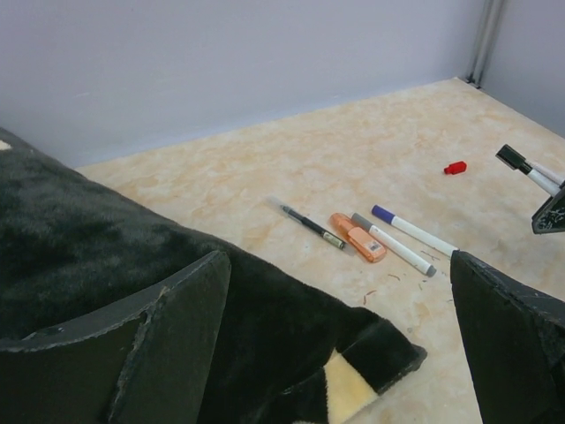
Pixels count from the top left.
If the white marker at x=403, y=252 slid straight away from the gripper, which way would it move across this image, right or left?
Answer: right
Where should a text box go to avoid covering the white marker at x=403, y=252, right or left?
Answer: left
